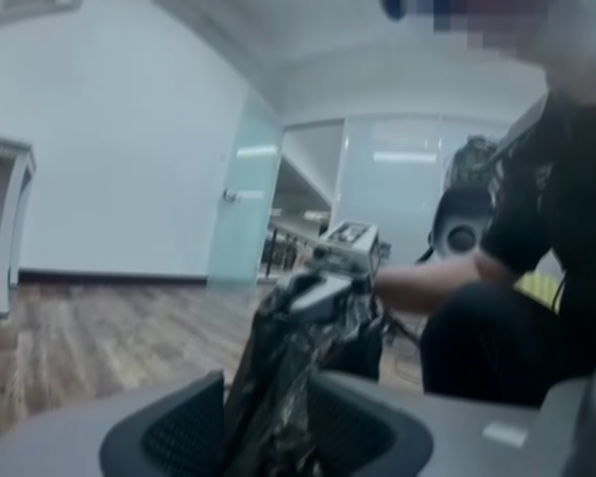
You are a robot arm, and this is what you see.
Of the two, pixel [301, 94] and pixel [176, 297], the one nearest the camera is pixel [176, 297].
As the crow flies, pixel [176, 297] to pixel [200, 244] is 2.3ft.
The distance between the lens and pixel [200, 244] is 6.5ft.
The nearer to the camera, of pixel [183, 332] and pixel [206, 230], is pixel [183, 332].
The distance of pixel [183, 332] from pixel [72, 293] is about 2.9ft.
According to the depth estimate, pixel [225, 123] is 6.9ft from the camera.
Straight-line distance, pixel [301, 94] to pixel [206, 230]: 7.8ft.
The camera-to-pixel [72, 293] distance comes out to 2.8ft.
